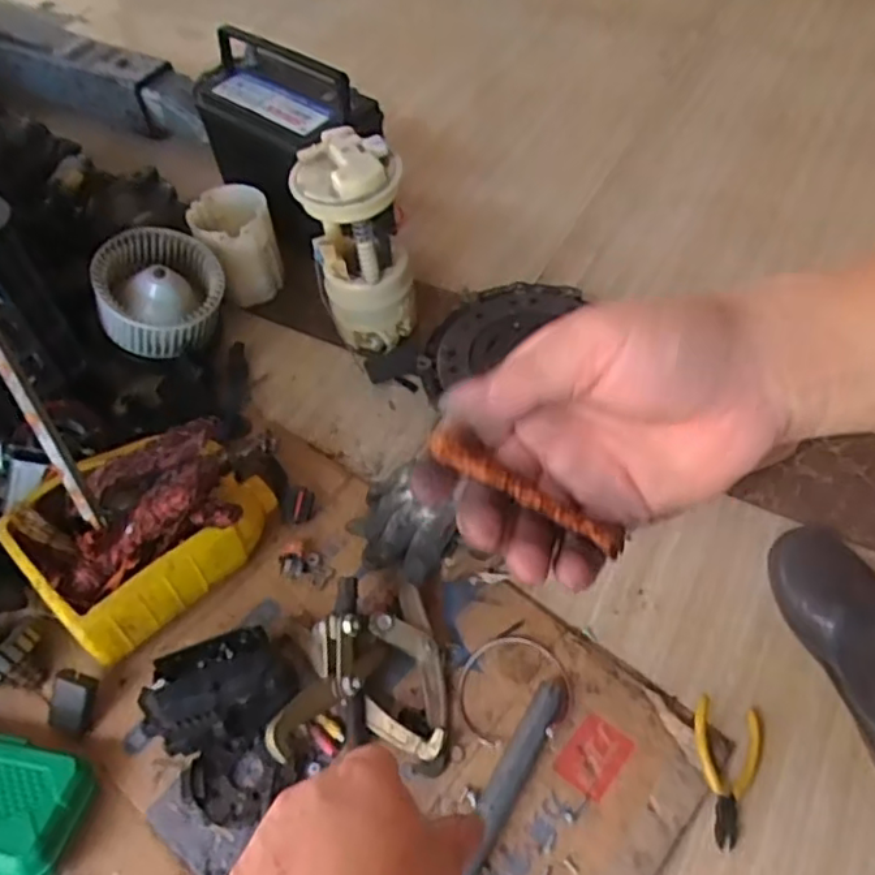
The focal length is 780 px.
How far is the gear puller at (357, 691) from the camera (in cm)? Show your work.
Edge pixels: (353, 576), (353, 747)
Actual size ≈ 14.7 cm
Size in pixels = 747 - 576 = 171 px
Depth = focal length · actual size / size in pixels = 780 · 14.7 / 171 = 67.1 cm
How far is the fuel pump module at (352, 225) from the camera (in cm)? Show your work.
Edge pixels: (329, 129), (396, 345)
Actual size ≈ 26.7 cm
Size in pixels = √((396 - 329)² + (345 - 129)²) = 226 px
Depth = focal length · actual size / size in pixels = 780 · 26.7 / 226 = 92.2 cm
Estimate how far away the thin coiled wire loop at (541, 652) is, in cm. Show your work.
Edge pixels: (465, 726), (558, 657)
Actual size ≈ 10.4 cm
Size in pixels = √((558 - 465)² + (726 - 657)²) = 116 px
Depth = focal length · actual size / size in pixels = 780 · 10.4 / 116 = 69.9 cm
